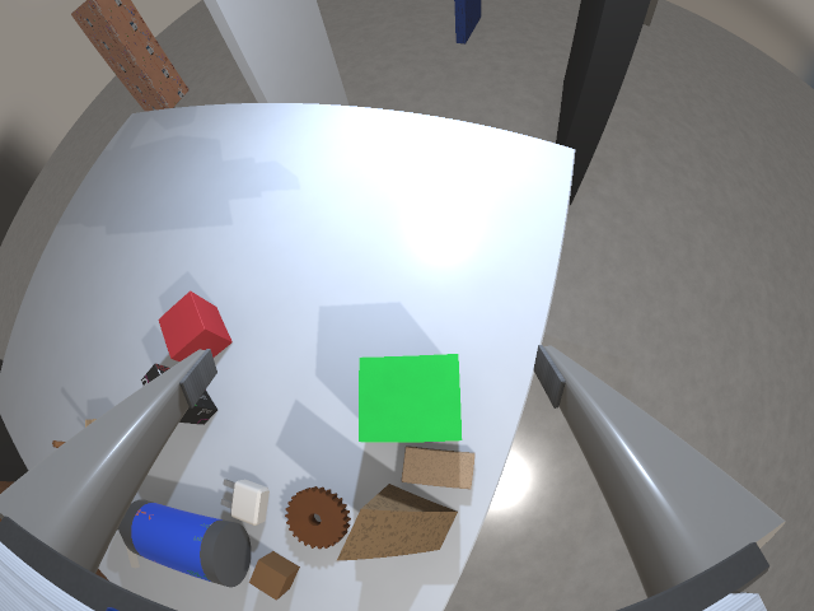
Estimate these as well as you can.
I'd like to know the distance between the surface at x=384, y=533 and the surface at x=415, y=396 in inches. 4.0 inches.
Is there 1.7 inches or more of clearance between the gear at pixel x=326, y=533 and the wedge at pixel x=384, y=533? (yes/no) No.
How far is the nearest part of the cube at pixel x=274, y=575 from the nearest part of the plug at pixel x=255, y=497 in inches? 1.2 inches.
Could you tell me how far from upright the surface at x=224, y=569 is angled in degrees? 0°.
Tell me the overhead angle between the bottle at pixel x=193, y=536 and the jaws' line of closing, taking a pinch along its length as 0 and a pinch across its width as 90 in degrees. 2°.
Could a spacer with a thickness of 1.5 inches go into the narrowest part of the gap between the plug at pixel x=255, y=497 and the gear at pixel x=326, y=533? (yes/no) No.
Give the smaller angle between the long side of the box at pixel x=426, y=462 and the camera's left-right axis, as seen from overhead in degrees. 7°.
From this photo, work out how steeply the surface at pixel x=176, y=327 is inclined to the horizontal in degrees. 0°.
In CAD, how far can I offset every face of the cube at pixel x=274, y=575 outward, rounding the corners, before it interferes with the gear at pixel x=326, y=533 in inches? 1.3 inches.
